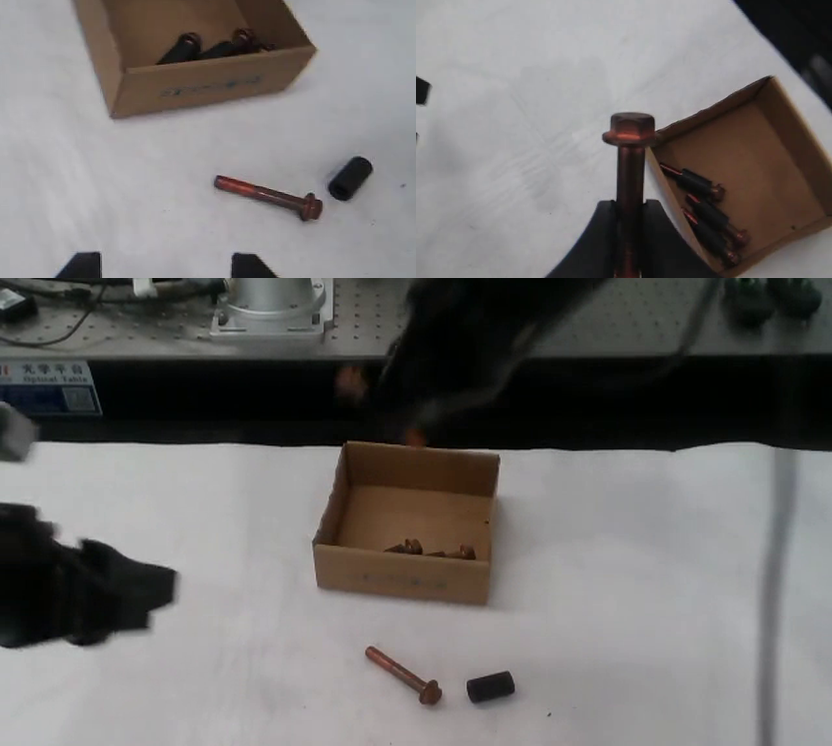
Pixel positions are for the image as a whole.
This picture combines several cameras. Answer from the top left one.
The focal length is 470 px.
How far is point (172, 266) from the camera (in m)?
0.29
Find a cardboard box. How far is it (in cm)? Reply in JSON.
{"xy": [186, 85], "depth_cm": 32.4}
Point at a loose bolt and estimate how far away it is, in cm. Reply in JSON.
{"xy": [268, 197], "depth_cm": 31.5}
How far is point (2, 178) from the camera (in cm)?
29.0
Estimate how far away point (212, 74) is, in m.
0.32
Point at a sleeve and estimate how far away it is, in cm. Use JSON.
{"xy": [350, 178], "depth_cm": 33.2}
